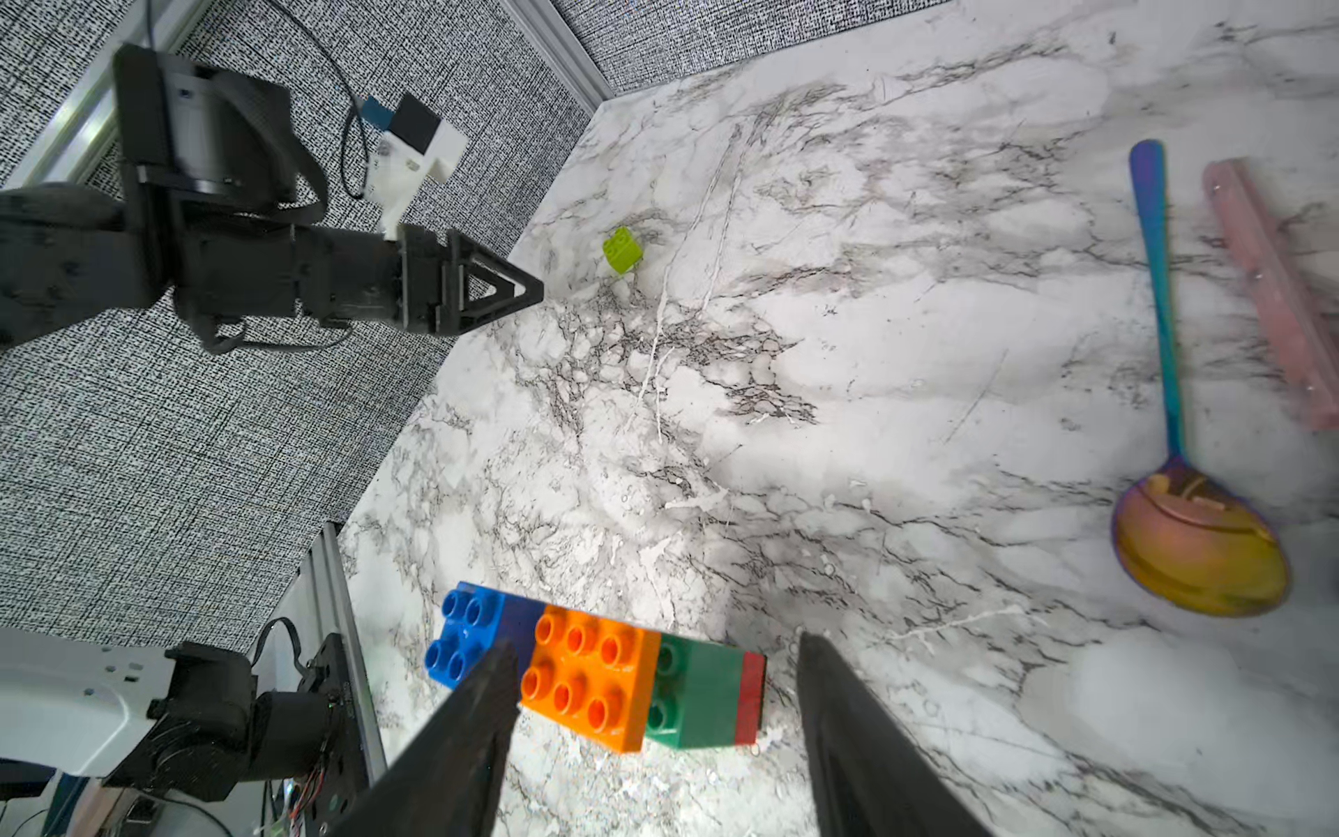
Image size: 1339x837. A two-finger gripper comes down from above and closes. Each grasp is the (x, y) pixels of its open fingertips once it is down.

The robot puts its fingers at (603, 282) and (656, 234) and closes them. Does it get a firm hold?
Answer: Yes

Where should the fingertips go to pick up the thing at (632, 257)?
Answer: [[608, 276], [644, 234]]

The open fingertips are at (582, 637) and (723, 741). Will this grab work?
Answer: No

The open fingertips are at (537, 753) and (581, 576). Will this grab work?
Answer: Yes

